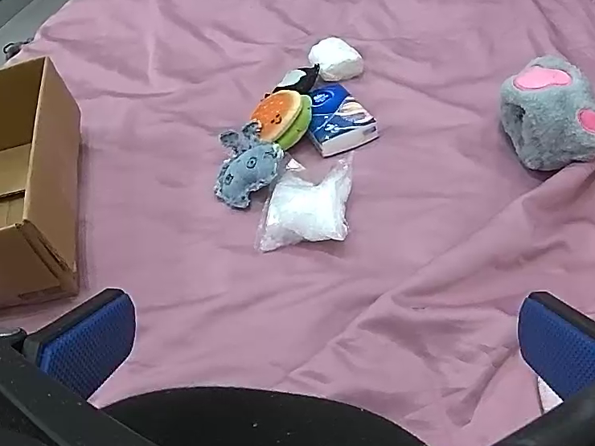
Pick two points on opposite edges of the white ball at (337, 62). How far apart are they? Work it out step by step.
Physical size ≈ 5.1 cm
Edges: (319, 40), (351, 79)
Size in pixels = sqrt((351 - 319)^2 + (79 - 40)^2) = 50 px
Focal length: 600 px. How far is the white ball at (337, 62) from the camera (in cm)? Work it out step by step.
Distance from the camera = focal length * physical size / size in pixels = 600 * 5.1 / 50 = 61.2 cm
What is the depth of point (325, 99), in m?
0.527
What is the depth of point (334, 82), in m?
0.578
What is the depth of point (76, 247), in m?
0.461
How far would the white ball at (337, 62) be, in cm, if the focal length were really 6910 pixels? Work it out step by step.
Distance from the camera = focal length * physical size / size in pixels = 6910 * 5.1 / 50 = 704.8 cm
